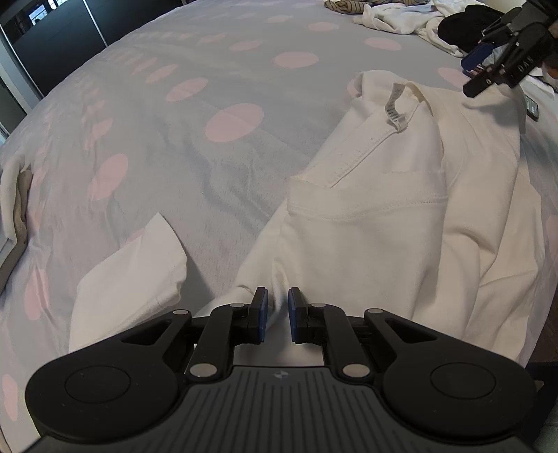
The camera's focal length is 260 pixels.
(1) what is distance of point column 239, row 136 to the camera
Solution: Close to 25.8cm.
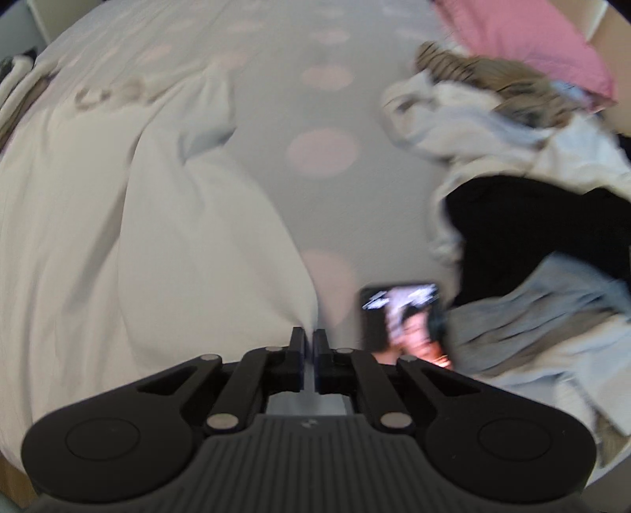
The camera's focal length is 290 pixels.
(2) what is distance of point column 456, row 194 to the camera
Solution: Close to 23.9cm.
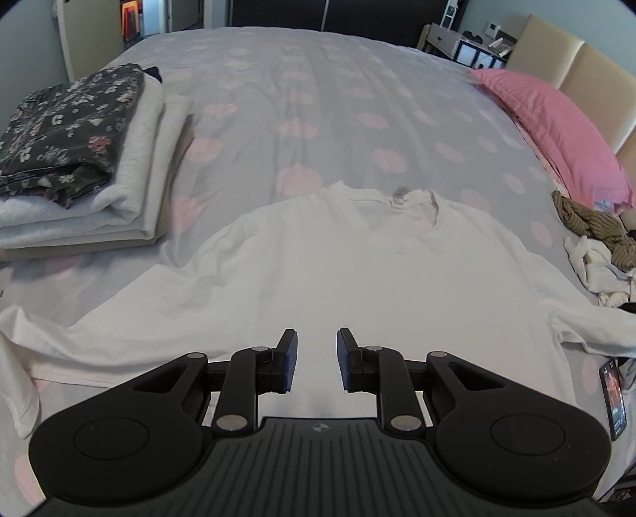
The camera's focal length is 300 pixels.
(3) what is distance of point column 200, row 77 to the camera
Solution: Close to 61.0cm.
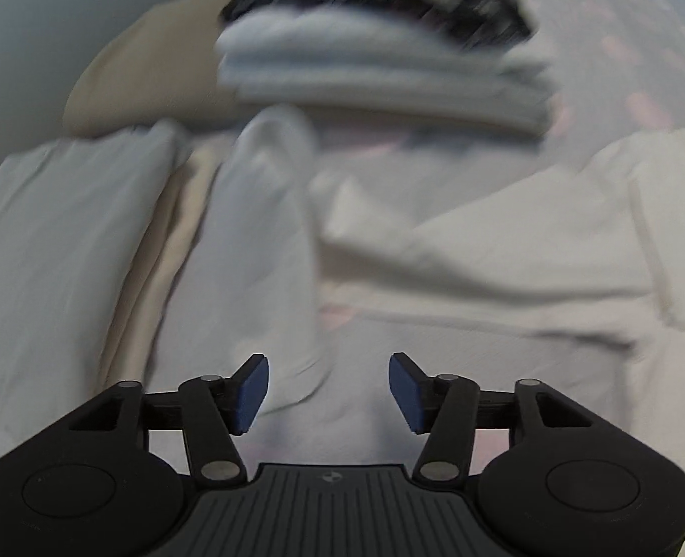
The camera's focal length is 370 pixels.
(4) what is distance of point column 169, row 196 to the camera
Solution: Close to 25.9cm.
